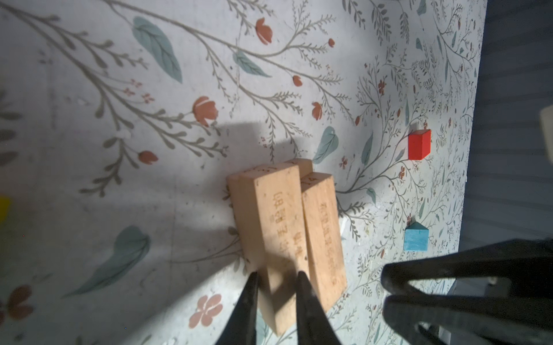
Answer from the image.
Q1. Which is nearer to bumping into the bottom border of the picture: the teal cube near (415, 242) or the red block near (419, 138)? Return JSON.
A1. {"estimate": "the teal cube"}

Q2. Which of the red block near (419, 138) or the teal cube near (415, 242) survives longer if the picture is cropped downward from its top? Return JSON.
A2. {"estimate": "the teal cube"}

